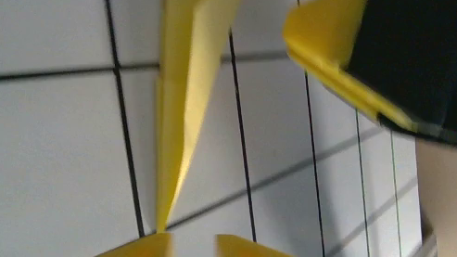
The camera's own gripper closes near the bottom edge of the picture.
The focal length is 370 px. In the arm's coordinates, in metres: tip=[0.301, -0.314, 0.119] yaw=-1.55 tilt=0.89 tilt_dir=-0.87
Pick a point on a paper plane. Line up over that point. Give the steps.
Paper plane: pixel (191, 51)
Where the gripper would land: (31, 199)
Offset right in the picture ~ 0.095 m
Offset up in the picture ~ 0.084 m
Picture right, in the arm's axes = (cos(yaw), sin(yaw)) = (cos(-1.55), sin(-1.55)) = (0.021, -1.000)
Picture up, in the arm's axes = (-sin(yaw), cos(yaw)) = (1.000, 0.021)
Move = offset right * picture right + offset up * picture up = 0.095 * (0.021, -1.000) + 0.084 * (1.000, 0.021) = (0.086, -0.093) m
New position = tip + move = (0.301, -0.314) + (0.086, -0.093) = (0.387, -0.407) m
Distance to move = sqrt(0.086**2 + (-0.093)**2) = 0.127 m
Already lined up (within 0.02 m)? 0.127 >= 0.02, so no
